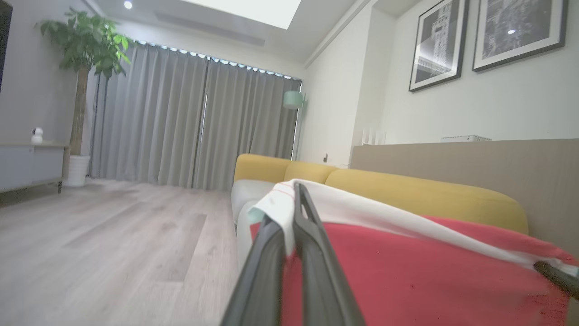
Estimate the true distance between the spot at (419, 146) and the spot at (125, 212).

2.32 m

Between the spot at (59, 75) and the spot at (125, 212), which is nearer the lens?

the spot at (125, 212)

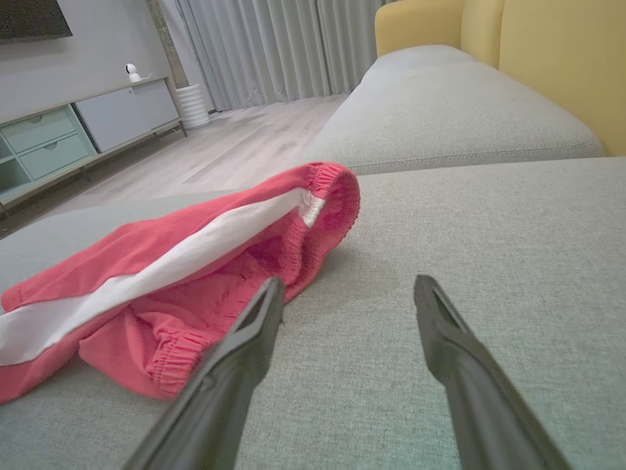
Estimate the true distance between the garment seen at (156, 260) and the yellow backrest seen at (612, 72).

0.72 m

Between the spot at (505, 195) and the garment seen at (156, 260), which is nearer the lens?

the garment seen at (156, 260)

